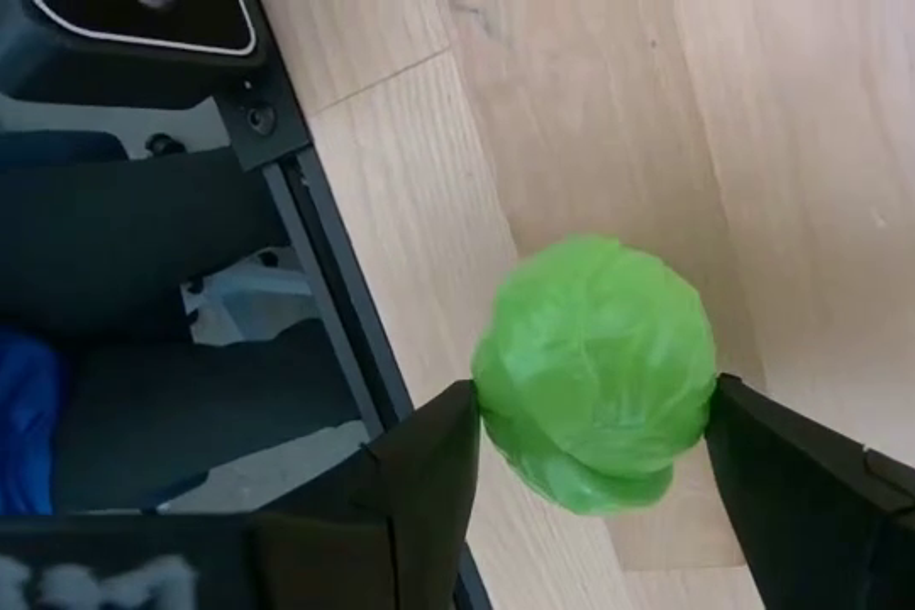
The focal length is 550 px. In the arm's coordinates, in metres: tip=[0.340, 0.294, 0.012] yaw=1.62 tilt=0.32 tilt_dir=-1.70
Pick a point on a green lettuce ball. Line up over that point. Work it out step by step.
Green lettuce ball: at (592, 373)
Where the gripper would land: (590, 401)
Offset right in the image: about 0.003 m
Offset up in the image: about 0.012 m
Image right, in the arm's axes = (cos(yaw), sin(yaw)) = (cos(1.62), sin(1.62)) = (-0.049, 0.999)
Image up, in the arm's axes = (-sin(yaw), cos(yaw)) = (-0.999, -0.049)
Move = offset right * image right + offset up * image up = 0.003 * (-0.049, 0.999) + 0.012 * (-0.999, -0.049) = (-0.012, 0.002) m
Target = tip + move = (0.340, 0.294) + (-0.012, 0.002) = (0.328, 0.296) m
Distance to move = sqrt((-0.012)^2 + 0.002^2) = 0.012 m
Lined up already (within 0.02 m)? 0.012 < 0.02, so yes
